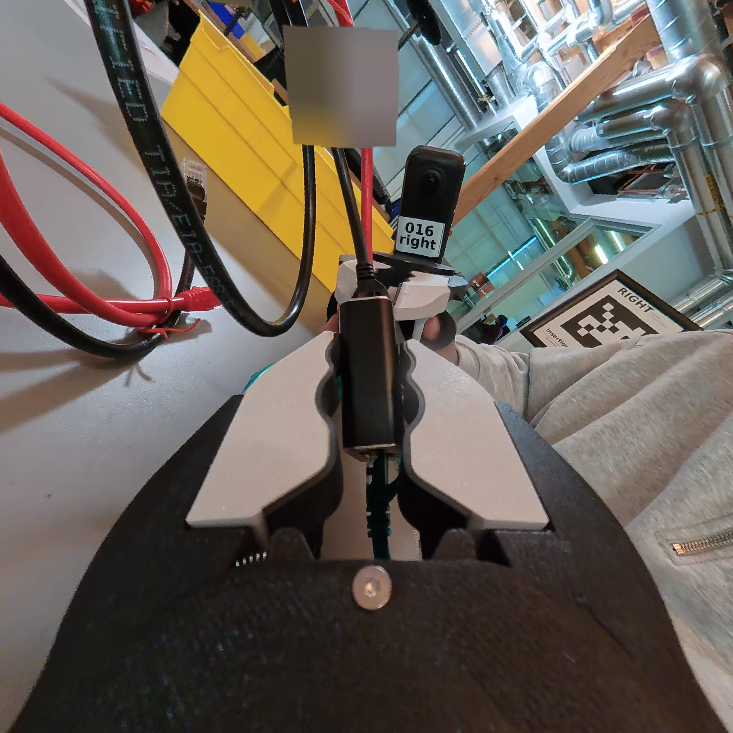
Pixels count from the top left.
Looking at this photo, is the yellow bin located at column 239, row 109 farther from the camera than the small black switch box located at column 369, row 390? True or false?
true
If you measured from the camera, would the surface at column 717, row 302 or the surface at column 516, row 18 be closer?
surface at column 717, row 302
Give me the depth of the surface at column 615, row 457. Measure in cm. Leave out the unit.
30.4
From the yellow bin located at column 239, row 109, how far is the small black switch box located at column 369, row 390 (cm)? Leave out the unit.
37.8
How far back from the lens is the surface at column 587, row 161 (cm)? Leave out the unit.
323.3
